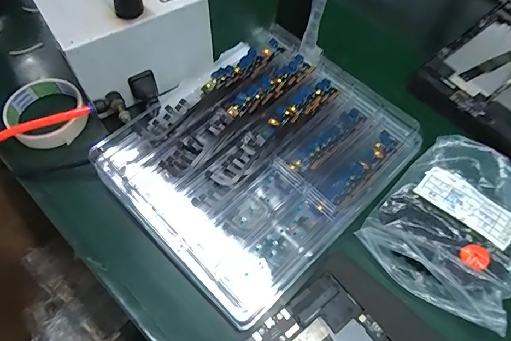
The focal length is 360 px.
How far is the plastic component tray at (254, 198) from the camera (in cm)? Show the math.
Opposite edges: (161, 247), (342, 68)
True span ≈ 26.6 cm
Span in the image = √((342 - 161)² + (247 - 68)²) = 255 px
Depth = focal length · true span / span in the image = 360 · 26.6 / 255 = 37.6 cm
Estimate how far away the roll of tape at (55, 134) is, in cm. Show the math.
Opposite edges: (1, 114), (87, 114)
True span ≈ 9.9 cm
Span in the image = 87 - 1 = 86 px
Depth = focal length · true span / span in the image = 360 · 9.9 / 86 = 41.4 cm
